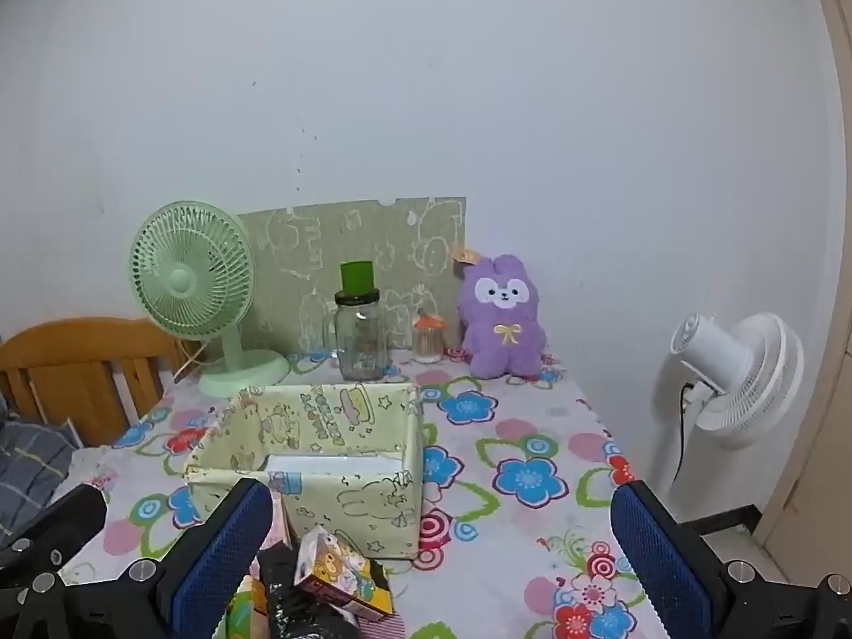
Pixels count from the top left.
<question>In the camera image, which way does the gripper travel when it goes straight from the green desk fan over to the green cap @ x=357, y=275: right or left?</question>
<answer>Right.</answer>
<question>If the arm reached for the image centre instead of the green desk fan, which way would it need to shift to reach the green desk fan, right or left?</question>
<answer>Left.</answer>
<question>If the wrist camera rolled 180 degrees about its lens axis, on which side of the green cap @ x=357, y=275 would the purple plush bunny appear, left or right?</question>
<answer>Left.</answer>
